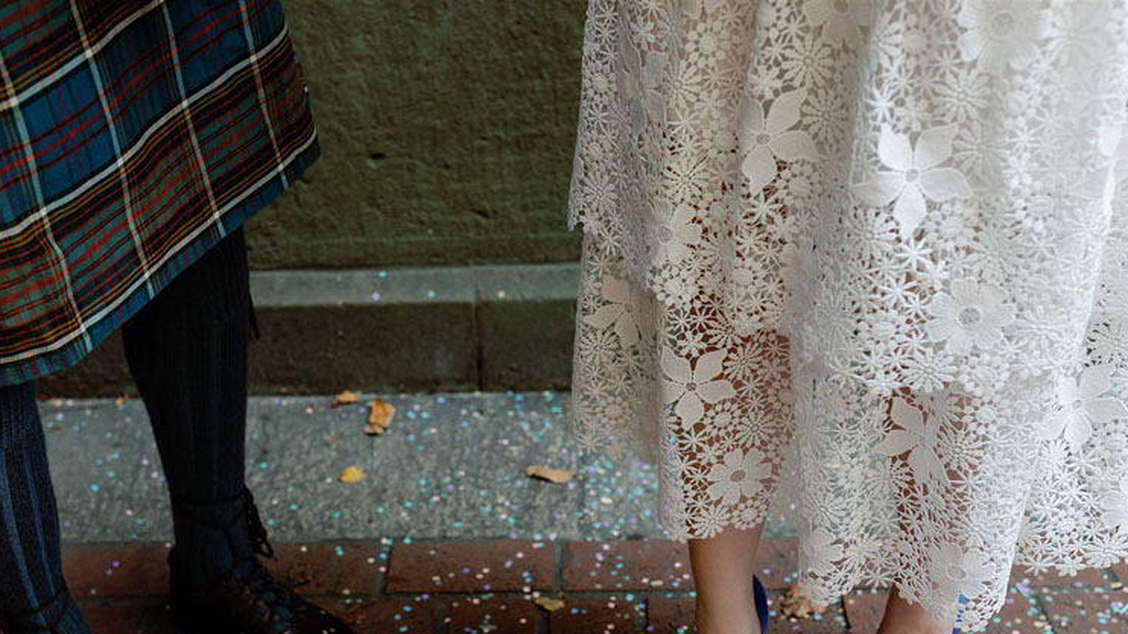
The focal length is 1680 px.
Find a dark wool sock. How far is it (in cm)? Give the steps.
Pixel: (199, 403)
Opposite edges: (193, 263), (205, 580)
Span in the image = √((205 - 193)² + (580 - 263)²) = 317 px
Physical span ≈ 31.8 cm
Depth = focal length · physical span / span in the image = 1680 · 31.8 / 317 = 168.5 cm
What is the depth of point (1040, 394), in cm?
139.0
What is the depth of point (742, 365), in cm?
148.7
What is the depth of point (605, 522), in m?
2.028
